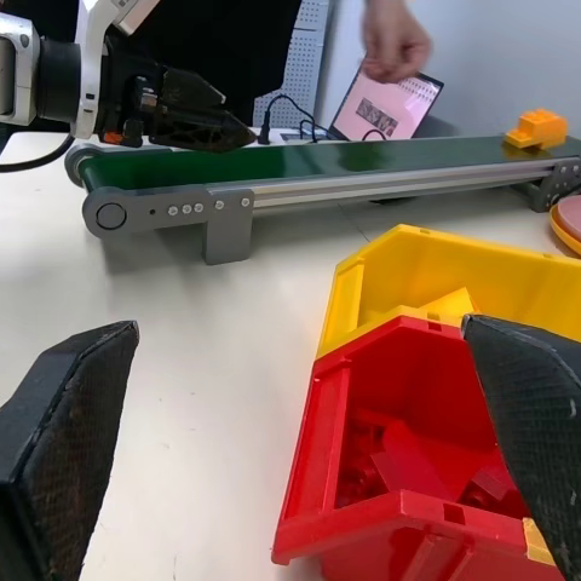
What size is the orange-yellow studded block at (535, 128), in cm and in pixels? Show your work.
Actual size ≈ 6.6 cm
Edges: (516, 128), (567, 128)
Size in the image = 567 − 516 = 51 px
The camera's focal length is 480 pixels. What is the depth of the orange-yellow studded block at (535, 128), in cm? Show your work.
Distance = focal length × actual size / size in the image = 480 × 6.6 / 51 = 62.1 cm
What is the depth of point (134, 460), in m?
0.25
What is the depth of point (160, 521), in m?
0.23
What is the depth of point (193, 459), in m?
0.26
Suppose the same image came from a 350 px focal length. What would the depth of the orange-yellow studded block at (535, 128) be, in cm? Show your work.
Distance = focal length × actual size / size in the image = 350 × 6.6 / 51 = 45.3 cm
